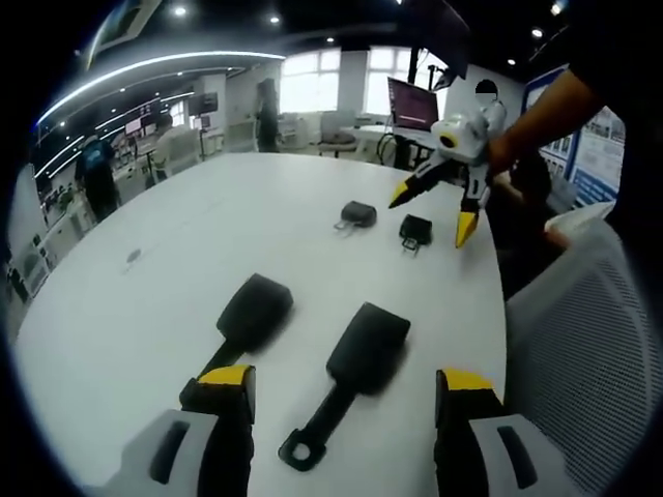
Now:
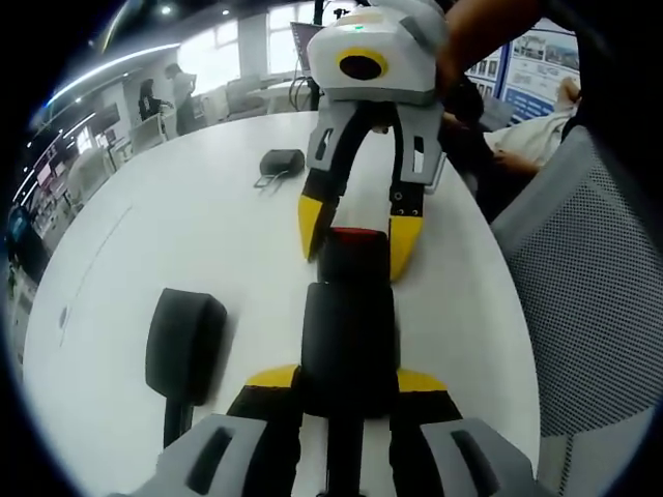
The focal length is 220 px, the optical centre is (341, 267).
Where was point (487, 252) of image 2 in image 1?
[492, 320]
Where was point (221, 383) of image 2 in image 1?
[273, 346]
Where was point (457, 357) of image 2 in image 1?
[435, 383]
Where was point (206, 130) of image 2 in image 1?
[295, 157]
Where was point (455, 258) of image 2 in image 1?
[463, 318]
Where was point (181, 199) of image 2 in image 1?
[273, 215]
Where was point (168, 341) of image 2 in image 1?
[248, 306]
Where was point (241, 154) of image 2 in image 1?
[328, 194]
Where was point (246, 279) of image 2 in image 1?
[312, 289]
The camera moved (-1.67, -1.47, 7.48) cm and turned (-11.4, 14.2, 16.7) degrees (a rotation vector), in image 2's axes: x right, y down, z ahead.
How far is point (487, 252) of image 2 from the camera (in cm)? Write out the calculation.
Match in image 1: (492, 320)
Lens distortion: too large to triangulate
Depth by eye ≈ 18.7 cm
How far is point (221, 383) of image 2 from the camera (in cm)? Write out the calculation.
Match in image 1: (273, 346)
Lens distortion: too large to triangulate
Depth by eye ≈ 11.2 cm
